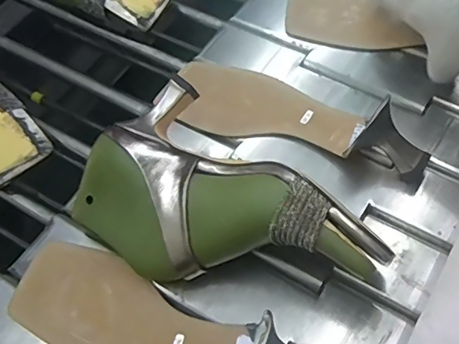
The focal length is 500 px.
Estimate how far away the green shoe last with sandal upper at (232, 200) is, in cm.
36.0
